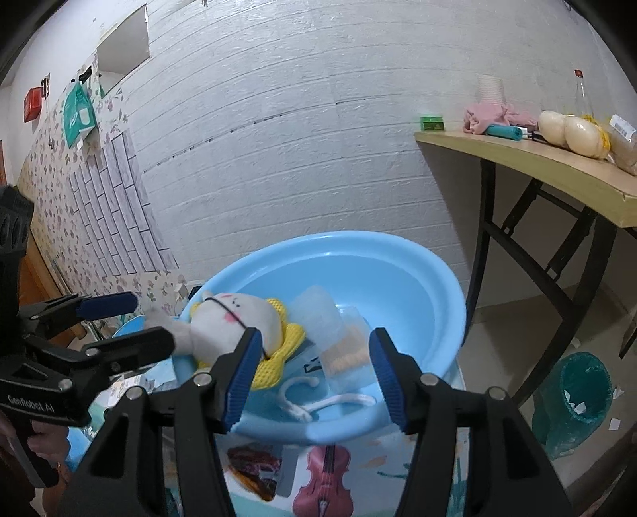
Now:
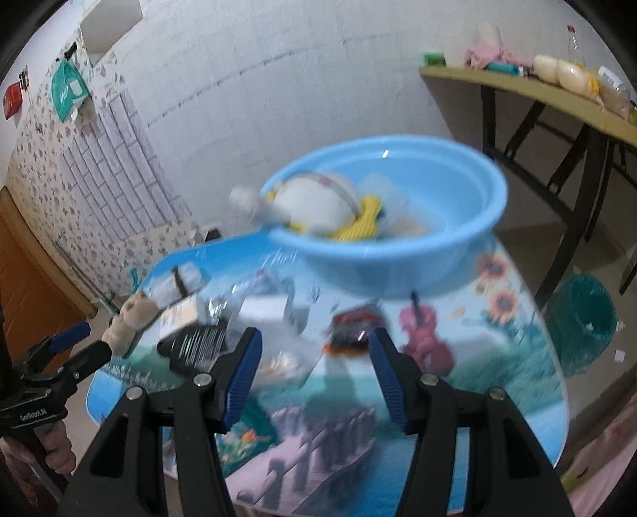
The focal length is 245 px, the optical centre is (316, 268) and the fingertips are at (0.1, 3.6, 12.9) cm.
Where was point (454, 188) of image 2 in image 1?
[413, 305]
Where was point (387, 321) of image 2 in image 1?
[289, 461]
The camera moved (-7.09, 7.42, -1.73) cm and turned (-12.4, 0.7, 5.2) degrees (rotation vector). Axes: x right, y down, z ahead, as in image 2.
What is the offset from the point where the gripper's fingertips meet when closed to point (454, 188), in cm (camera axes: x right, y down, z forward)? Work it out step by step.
In image 1: (413, 305)
Lens distortion: too large to triangulate
Depth by eye ≈ 24.6 cm
Right of the camera ≈ 16.5 cm
Down from the camera ≈ -9.5 cm
From the fingertips = (right, down, depth) - fingertips = (16.5, -9.5, 24.6) - (0.1, 3.6, 12.9) = (16.4, -13.1, 11.7) cm
Between the fingers? no
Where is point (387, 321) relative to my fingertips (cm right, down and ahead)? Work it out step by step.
In image 1: (289, 461)
Lens distortion: large, but it mostly cancels out here
With the camera's turn undone = (289, 461) rotated by (12.4, -0.7, -5.2) degrees = (303, 388)
Disparity in x = 303 - 387 = -84 px
Pixels from centre = 303 - 316 = -13 px
Depth = (focal length * move right - pixels from centre * move ahead) / disparity = (245 * (-7.09) - (-13) * (-1.73)) / (-84) = (-1737.05 - 22.49) / (-84) = -1759.54 / (-84) = 20.9 cm
Right of the camera ≈ 6.4 cm
Down from the camera ≈ 4.8 cm
From the fingertips = (right, down, depth) - fingertips = (6.4, 4.8, 20.9) - (0.1, 3.6, 12.9) = (6.3, 1.2, 8.0) cm
Between the fingers? no
